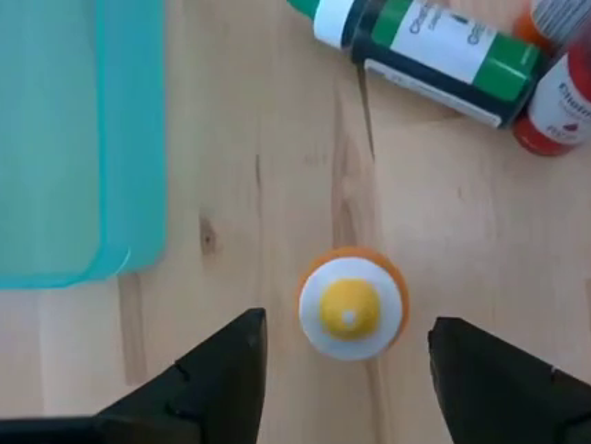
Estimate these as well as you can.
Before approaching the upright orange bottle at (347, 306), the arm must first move 0.1 centimeters to the left and 0.5 centimeters up.
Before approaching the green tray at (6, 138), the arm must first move 17.0 centimeters to the left and 3.3 centimeters up.
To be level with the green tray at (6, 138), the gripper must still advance 13.9 centimeters.
